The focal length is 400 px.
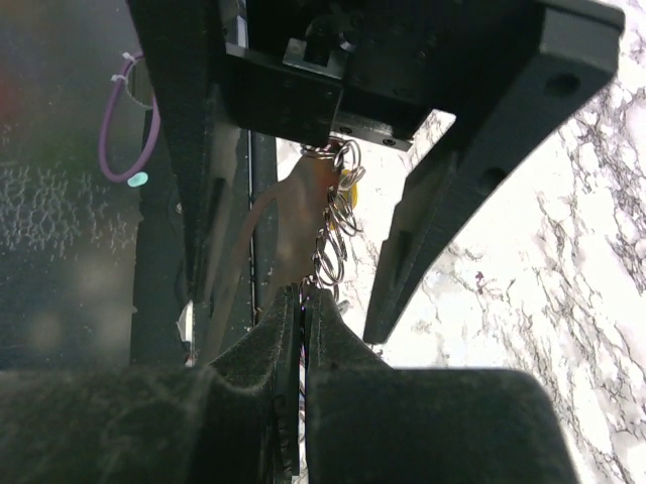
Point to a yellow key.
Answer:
(353, 196)

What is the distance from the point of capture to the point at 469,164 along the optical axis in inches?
4.50

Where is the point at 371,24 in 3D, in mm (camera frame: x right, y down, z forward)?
(12, -60, 107)

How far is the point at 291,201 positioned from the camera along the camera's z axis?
16.8 cm

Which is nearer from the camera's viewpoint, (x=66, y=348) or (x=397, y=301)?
(x=397, y=301)

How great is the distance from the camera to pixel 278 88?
138 millimetres

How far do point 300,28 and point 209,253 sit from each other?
0.272 ft

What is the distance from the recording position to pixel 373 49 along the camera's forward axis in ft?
0.376

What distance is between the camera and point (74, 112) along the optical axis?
0.478 meters

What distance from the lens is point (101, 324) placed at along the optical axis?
401 millimetres

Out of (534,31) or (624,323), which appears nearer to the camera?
(534,31)

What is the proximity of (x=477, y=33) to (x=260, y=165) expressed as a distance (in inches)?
15.00

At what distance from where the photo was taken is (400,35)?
0.354ft

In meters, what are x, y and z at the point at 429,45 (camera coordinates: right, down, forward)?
(0.029, -0.055, 0.109)

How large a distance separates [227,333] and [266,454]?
14.09 inches

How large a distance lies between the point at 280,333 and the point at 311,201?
76mm

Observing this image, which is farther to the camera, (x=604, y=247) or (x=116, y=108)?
(x=116, y=108)

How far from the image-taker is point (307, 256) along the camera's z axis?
0.152 m
